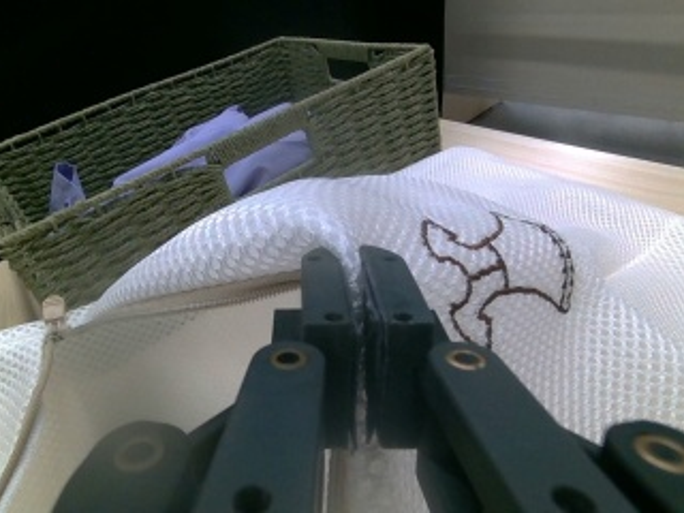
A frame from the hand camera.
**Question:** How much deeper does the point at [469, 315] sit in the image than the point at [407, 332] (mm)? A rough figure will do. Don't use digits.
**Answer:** Ninety-nine millimetres.

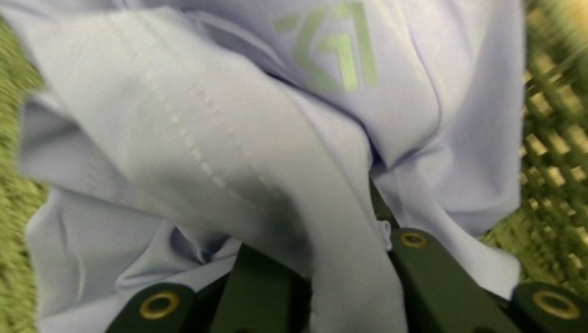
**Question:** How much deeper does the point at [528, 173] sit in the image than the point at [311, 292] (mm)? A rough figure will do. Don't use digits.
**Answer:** Seventy-one millimetres.

